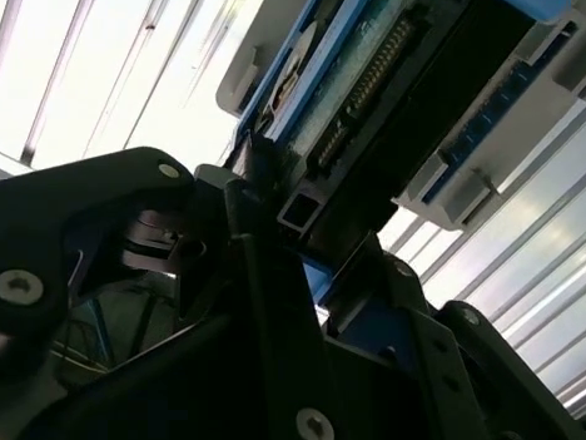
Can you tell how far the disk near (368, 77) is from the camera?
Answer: 11.4 cm
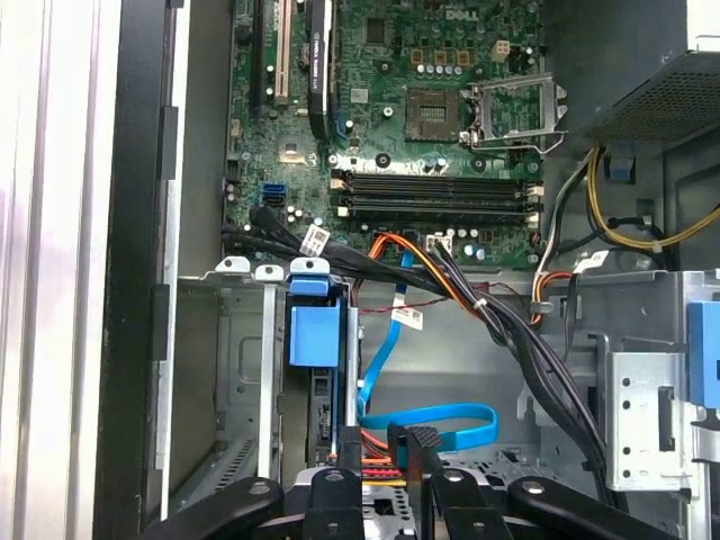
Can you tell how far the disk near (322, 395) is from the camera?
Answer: 20.2 cm
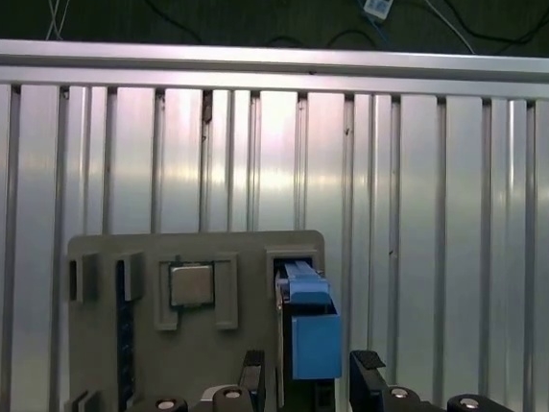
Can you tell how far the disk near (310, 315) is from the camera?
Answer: 15.6 cm
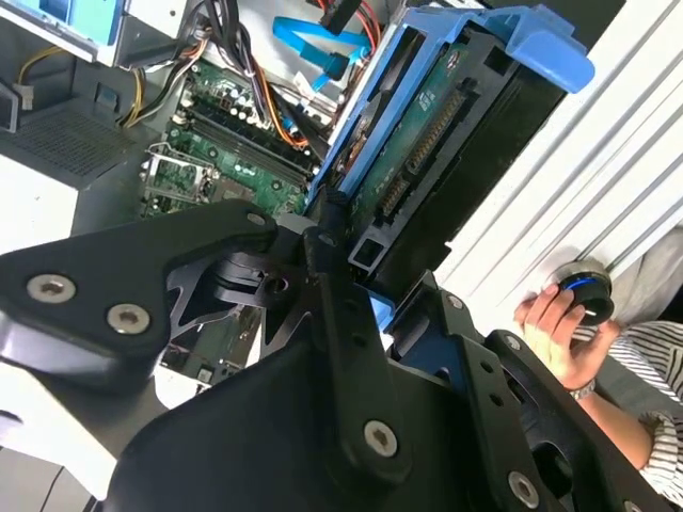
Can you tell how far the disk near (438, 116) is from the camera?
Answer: 11.6 cm
